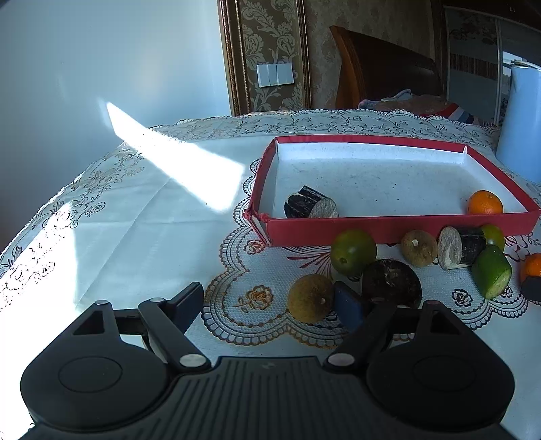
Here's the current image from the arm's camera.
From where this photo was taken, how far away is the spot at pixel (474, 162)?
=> About 276 millimetres.
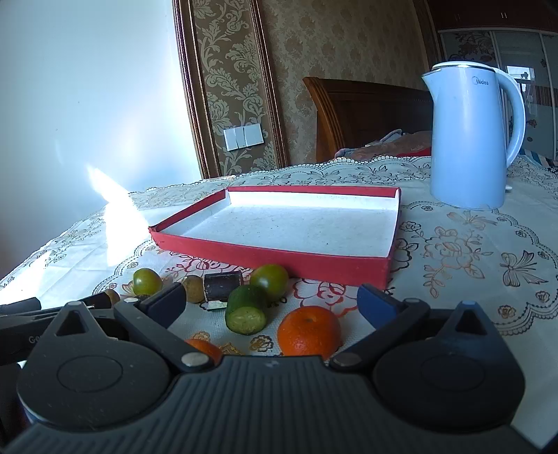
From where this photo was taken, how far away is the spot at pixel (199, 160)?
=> About 947 millimetres.
